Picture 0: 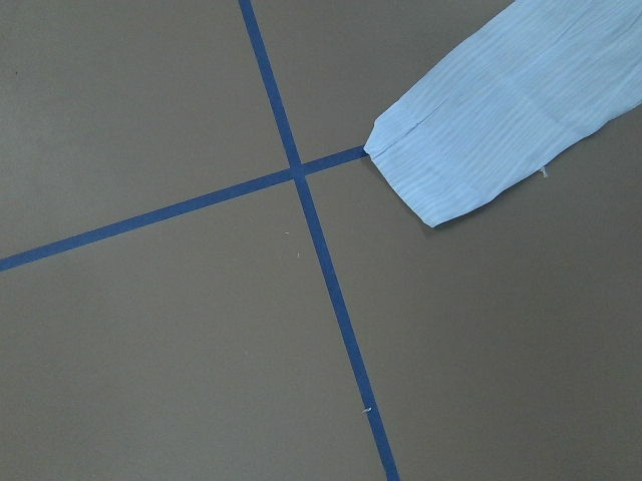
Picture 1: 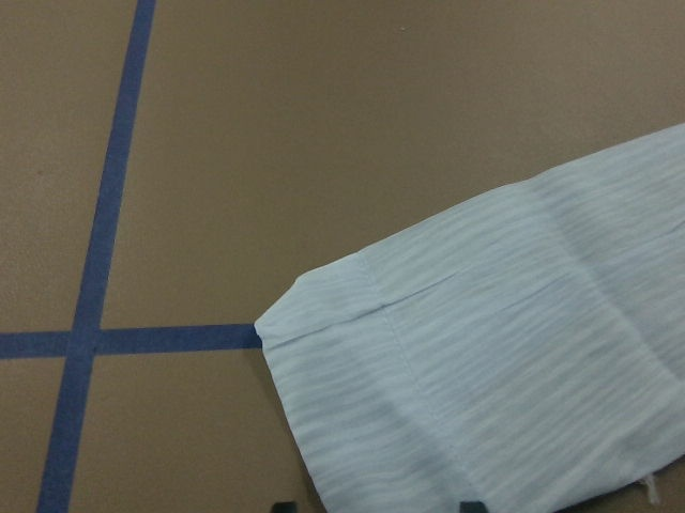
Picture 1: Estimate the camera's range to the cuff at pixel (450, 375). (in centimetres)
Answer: Approximately 18 cm.
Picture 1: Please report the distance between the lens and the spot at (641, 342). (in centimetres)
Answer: The spot at (641, 342) sits about 19 cm away.
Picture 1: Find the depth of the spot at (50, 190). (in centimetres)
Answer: About 21 cm.
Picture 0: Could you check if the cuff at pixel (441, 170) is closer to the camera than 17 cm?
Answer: No.
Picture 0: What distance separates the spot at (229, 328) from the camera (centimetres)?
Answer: Roughly 39 cm.
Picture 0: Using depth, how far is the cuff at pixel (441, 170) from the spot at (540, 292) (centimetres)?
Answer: Around 13 cm, point to point.
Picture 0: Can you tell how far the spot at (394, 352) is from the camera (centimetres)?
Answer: Looks like 39 cm.
